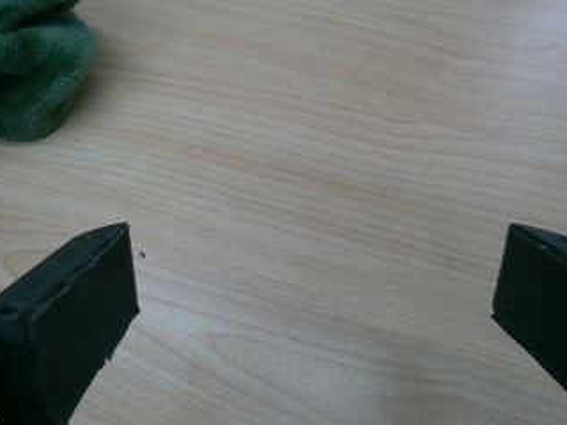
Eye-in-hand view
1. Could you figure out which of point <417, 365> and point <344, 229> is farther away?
point <344, 229>
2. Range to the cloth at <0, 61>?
approx. 0.162 m
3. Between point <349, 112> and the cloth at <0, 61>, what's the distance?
approx. 0.157 m
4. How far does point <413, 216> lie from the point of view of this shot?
approx. 0.156 m
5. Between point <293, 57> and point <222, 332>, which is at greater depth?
point <293, 57>
